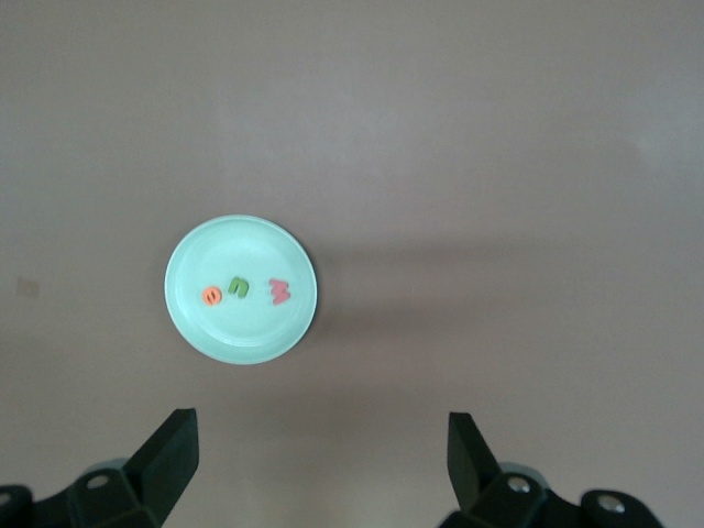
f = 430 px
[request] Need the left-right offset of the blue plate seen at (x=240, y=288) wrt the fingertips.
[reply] Roughly 13.9 centimeters left for the blue plate seen at (x=240, y=288).
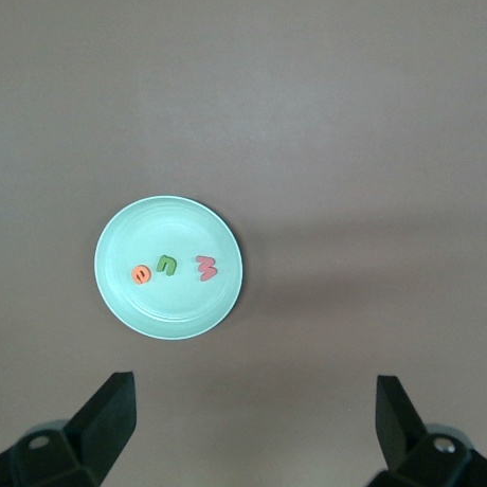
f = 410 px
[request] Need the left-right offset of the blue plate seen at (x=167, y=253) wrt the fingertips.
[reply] Roughly 14.8 centimeters left for the blue plate seen at (x=167, y=253).
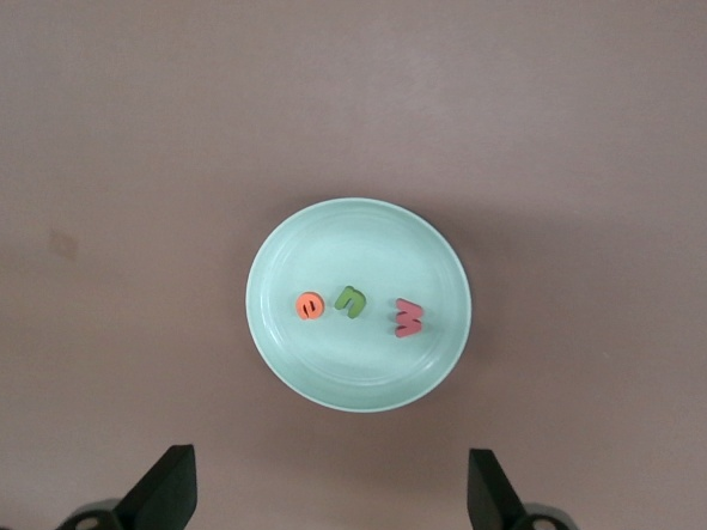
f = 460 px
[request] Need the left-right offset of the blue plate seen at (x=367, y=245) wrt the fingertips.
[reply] Roughly 1.4 centimeters right for the blue plate seen at (x=367, y=245).
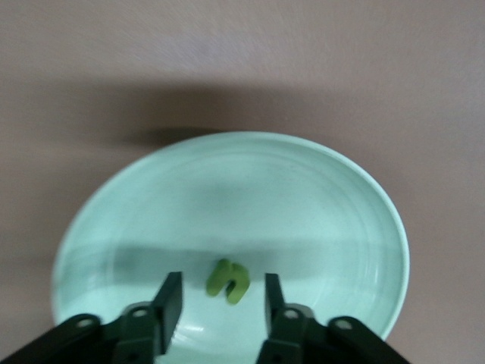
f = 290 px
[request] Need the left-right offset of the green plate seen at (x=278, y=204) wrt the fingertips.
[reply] Roughly 3.1 centimeters right for the green plate seen at (x=278, y=204).
